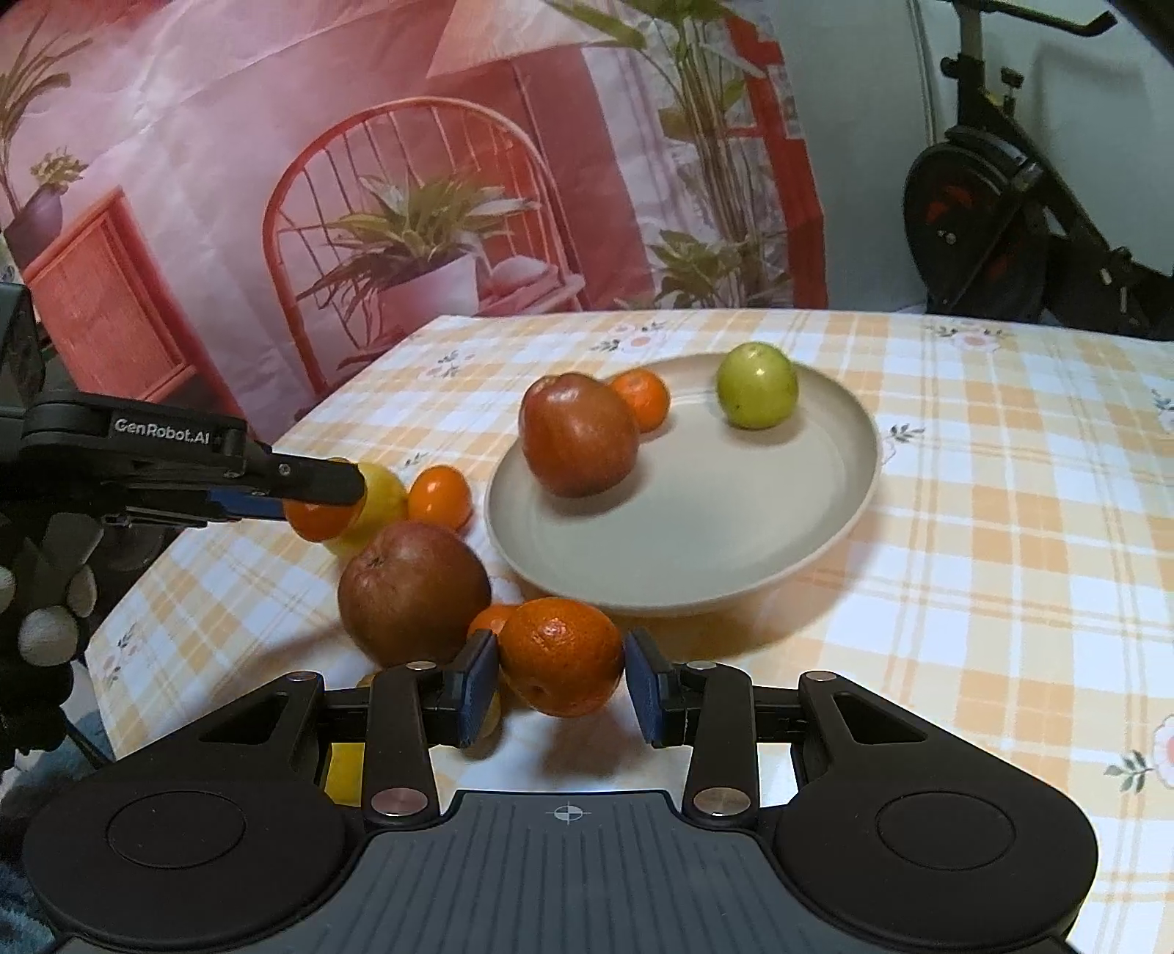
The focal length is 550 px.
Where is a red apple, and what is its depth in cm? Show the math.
Position in the image: (580, 434)
Endpoints: (565, 373), (592, 495)
Apparent span = √((592 - 565)² + (495 - 373)²) = 125 px
Real span ≈ 6.4 cm
Depth = focal length × real span / apparent span = 550 × 6.4 / 125 = 28.2 cm
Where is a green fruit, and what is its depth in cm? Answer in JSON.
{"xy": [756, 386], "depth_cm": 26.3}
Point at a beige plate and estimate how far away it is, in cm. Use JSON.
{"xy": [705, 529], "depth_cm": 24.6}
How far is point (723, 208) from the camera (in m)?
0.78
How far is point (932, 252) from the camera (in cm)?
101.2
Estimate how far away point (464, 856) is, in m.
0.05
